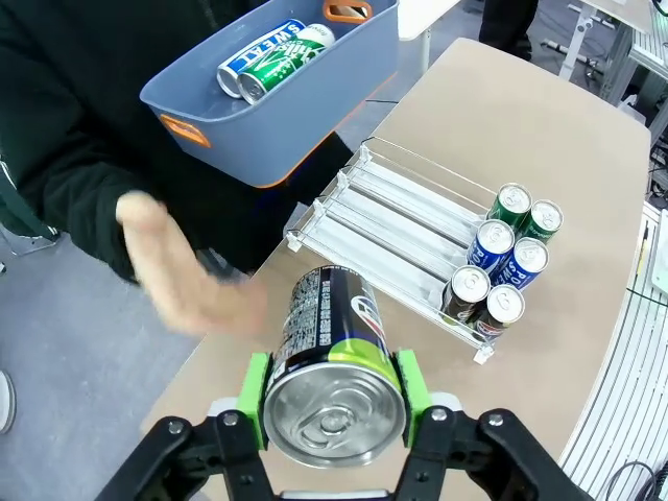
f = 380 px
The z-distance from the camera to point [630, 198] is 621 millimeters.
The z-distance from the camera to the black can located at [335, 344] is 124 millimeters.
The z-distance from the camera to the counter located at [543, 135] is 707 millimeters.
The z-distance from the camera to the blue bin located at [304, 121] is 386 millimeters.
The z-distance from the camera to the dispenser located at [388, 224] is 644 millimeters.
